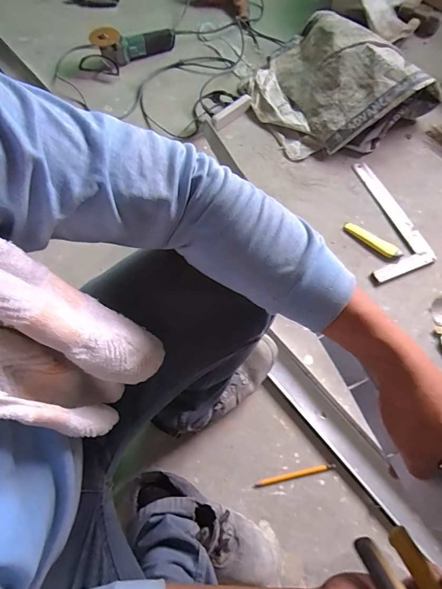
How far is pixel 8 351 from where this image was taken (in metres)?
0.25

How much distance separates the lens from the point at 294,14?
55.29 inches

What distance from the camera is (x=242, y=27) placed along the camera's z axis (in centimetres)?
131.1

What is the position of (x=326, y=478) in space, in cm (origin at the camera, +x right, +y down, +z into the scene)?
(21.0, 36.7, 72.3)

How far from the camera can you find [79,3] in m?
1.44

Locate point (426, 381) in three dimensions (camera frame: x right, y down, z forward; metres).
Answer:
(0.167, 0.071, 0.293)

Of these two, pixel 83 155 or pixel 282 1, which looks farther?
pixel 282 1

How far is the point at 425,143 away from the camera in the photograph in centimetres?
106.0

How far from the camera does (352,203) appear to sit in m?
0.98

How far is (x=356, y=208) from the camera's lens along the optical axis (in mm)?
968

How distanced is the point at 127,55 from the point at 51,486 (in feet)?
4.44

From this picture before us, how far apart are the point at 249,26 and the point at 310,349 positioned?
47.96 inches

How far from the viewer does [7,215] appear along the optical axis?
0.25 metres

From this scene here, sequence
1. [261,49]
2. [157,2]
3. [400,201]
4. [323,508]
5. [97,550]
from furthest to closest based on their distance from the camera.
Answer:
[157,2] → [261,49] → [400,201] → [323,508] → [97,550]

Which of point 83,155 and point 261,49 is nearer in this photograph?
point 83,155

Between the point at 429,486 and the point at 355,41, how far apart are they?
1.17m

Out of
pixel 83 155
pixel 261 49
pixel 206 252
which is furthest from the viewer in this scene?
pixel 261 49

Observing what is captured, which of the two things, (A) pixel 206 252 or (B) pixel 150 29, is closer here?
(A) pixel 206 252

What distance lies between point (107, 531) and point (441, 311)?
808 mm

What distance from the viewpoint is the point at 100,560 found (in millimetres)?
391

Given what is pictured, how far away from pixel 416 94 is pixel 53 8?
1.48m

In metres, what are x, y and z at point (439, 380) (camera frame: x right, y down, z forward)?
(0.179, 0.070, 0.296)

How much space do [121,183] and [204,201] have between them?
0.07 meters
